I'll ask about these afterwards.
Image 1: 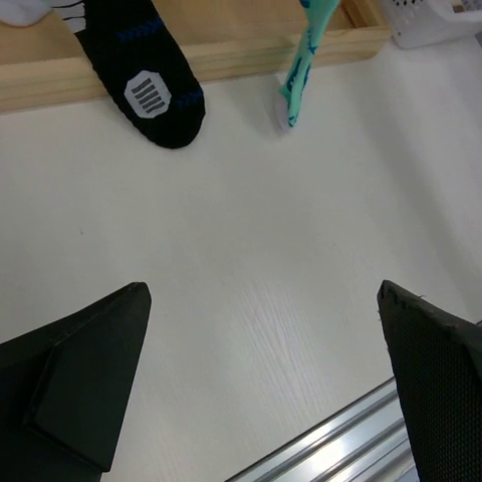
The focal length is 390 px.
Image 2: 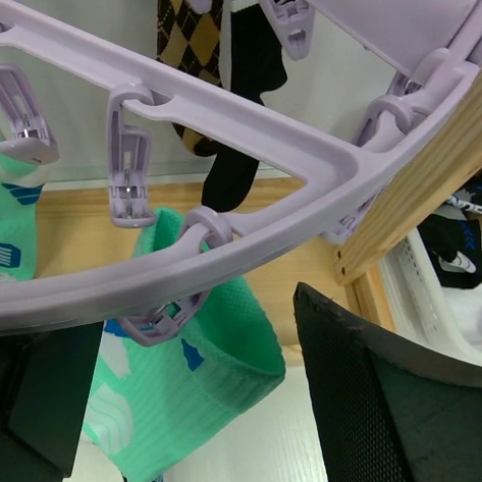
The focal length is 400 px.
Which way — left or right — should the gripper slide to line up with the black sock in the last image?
Right.

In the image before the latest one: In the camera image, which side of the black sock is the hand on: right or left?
Right.

